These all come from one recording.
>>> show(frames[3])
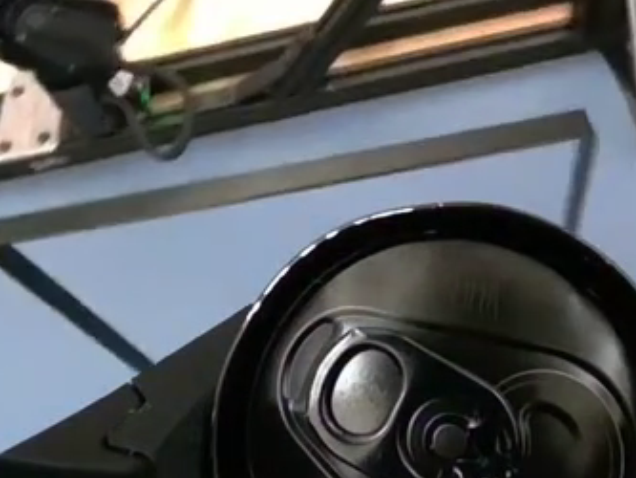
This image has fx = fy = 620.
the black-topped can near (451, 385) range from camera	8 cm
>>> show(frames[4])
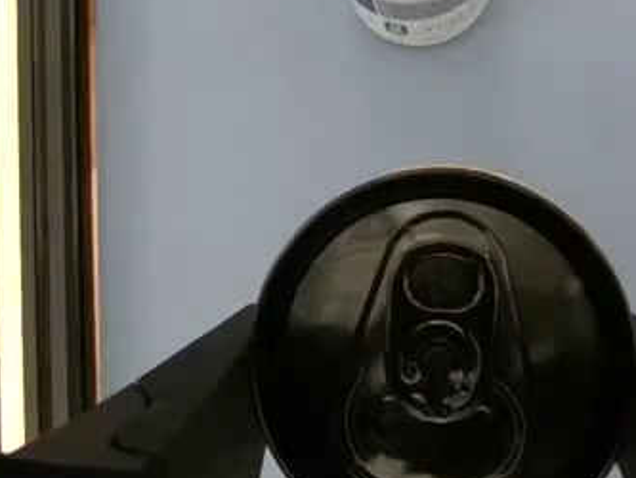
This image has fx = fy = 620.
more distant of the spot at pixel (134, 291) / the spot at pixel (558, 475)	the spot at pixel (134, 291)
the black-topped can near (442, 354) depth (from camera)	9 cm
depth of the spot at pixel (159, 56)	27 cm
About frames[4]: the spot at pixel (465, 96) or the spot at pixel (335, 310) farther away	the spot at pixel (465, 96)
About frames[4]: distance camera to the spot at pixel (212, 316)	26 cm
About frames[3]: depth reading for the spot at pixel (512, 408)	8 cm
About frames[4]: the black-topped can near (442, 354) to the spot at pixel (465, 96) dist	17 cm
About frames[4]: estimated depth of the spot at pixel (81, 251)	27 cm
